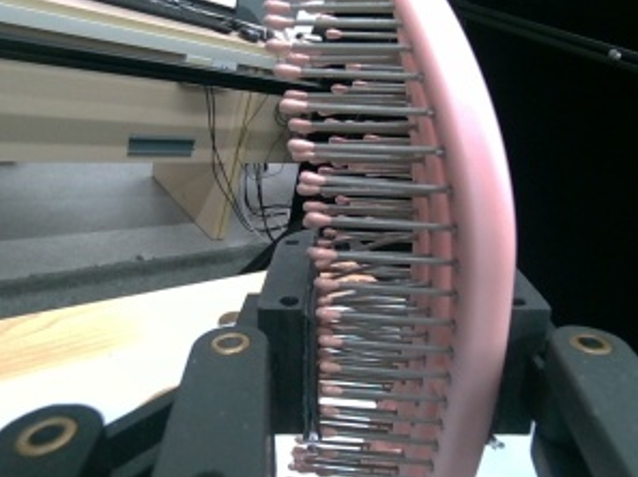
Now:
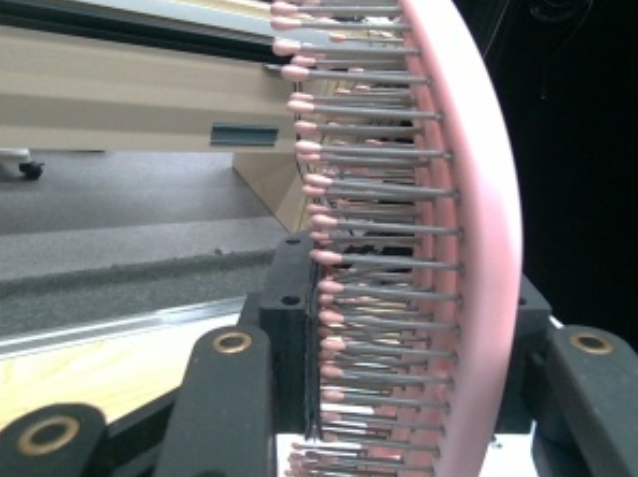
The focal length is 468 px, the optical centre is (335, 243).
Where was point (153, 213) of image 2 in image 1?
[71, 223]
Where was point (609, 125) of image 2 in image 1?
hidden
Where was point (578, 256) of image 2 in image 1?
hidden
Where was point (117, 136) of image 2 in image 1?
[31, 148]
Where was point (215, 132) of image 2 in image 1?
[132, 143]
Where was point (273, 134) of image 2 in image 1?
[190, 144]
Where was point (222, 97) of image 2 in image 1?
[137, 110]
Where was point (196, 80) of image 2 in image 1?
[111, 94]
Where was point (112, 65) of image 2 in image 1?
[24, 80]
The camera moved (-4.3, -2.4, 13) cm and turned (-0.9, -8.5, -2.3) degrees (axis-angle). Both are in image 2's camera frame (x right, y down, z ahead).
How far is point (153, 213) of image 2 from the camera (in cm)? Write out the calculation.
In image 1: (71, 223)
Lens distortion: small
With the camera's turn undone = (71, 223) rotated by (0.9, 8.5, 2.3) degrees = (157, 209)
Shift in x = 157 - 153 = 4 px, too small to triangulate
Estimated depth ≈ 157.4 cm
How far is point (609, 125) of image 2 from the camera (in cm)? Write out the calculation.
In image 1: hidden, so can't triangulate
Estimated depth ≈ 110.3 cm
